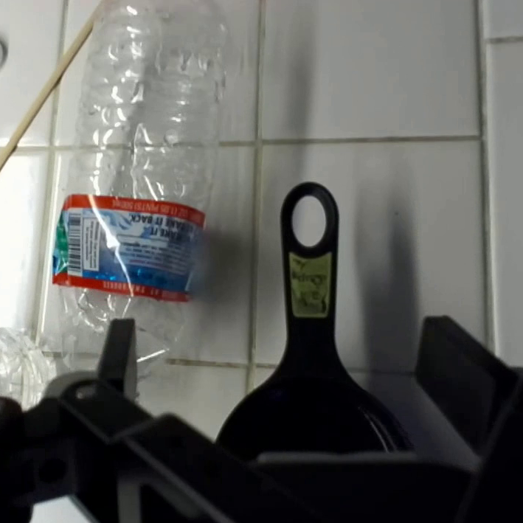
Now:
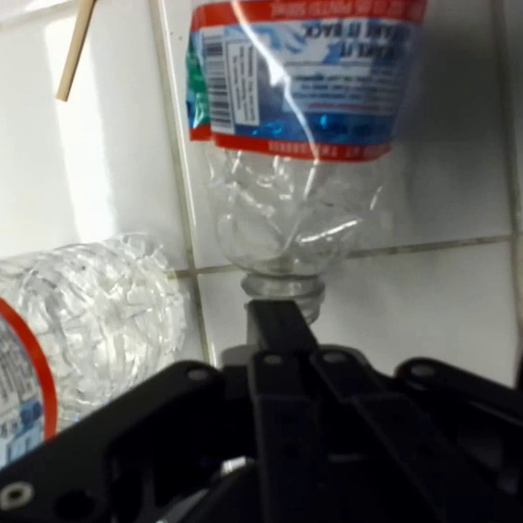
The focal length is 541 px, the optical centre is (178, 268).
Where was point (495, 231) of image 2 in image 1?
[238, 360]
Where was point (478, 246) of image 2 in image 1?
[227, 369]
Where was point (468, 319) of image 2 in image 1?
[214, 420]
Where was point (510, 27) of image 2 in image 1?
[261, 233]
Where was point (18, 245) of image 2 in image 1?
out of view
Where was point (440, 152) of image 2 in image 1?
[212, 300]
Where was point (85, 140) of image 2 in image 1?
out of view
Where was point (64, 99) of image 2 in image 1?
out of view
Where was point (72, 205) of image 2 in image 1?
out of view
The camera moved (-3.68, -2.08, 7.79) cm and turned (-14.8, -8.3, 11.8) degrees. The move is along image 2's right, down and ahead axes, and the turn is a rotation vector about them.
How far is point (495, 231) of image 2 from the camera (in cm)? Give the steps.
Match in image 1: (238, 360)
Lens distortion: small
Corrected for the turn = (238, 360) rotated by (14.8, 8.3, -11.8) degrees = (322, 198)
Shift in x = 322 - 495 = -173 px
Pixels from centre = 322 - 178 = 144 px
Depth = (focal length · move right - pixels from centre · move ahead) / shift = (541 · (-3.68) - 144 · 7.79) / (-173) = (-1990.88 - 1121.76) / (-173) = -3112.64 / (-173) = 18.0 cm
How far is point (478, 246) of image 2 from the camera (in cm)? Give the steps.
Match in image 1: (227, 369)
Lens distortion: small
Corrected for the turn = (227, 369) rotated by (14.8, 8.3, -11.8) degrees = (312, 209)
Shift in x = 312 - 478 = -166 px
Pixels from centre = 312 - 178 = 134 px
Depth = (focal length · move right - pixels from centre · move ahead) / shift = (541 · (-3.68) - 134 · 7.79) / (-166) = (-1990.88 - 1043.86) / (-166) = -3034.74 / (-166) = 18.3 cm
